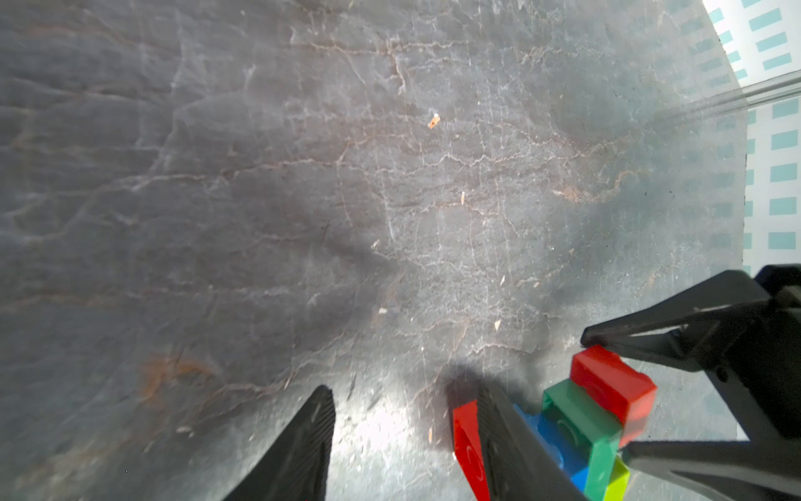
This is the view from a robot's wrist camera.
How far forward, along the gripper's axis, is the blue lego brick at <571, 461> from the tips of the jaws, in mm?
12 millimetres.
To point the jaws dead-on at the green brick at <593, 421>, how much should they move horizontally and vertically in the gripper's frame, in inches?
3.8 inches right / 1.9 inches down.
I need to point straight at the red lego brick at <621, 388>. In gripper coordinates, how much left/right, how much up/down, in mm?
109 millimetres right / 35 millimetres down.
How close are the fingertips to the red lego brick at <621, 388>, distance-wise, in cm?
11.9 centimetres.
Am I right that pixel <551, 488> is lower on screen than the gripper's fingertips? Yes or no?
Yes.
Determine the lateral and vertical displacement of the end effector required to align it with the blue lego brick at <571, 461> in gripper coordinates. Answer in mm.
80 millimetres right / 58 millimetres down.
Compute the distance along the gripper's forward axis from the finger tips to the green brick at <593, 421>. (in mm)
24 millimetres.
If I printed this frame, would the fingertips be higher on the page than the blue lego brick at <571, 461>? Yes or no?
Yes.
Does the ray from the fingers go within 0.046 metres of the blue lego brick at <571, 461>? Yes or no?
No.
